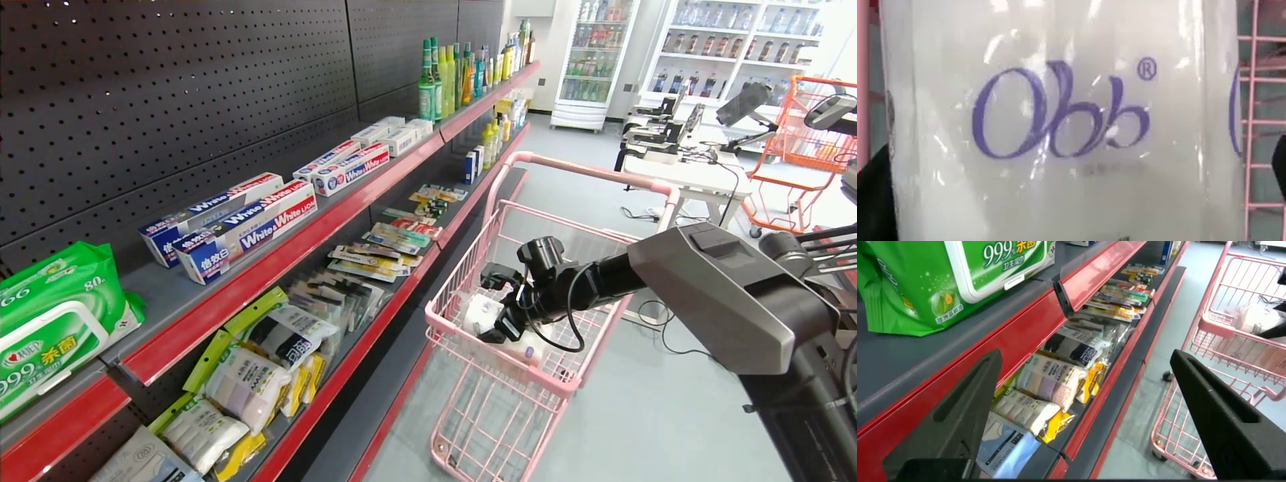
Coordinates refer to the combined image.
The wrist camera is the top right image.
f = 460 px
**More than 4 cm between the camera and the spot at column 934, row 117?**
yep

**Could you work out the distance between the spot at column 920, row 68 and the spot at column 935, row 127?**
~1.1 cm

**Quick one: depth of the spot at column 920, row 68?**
~8.1 cm

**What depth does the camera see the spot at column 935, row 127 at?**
~7.9 cm

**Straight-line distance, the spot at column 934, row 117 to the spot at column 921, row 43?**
~1.3 cm

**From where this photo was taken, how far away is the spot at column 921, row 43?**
~8.0 cm

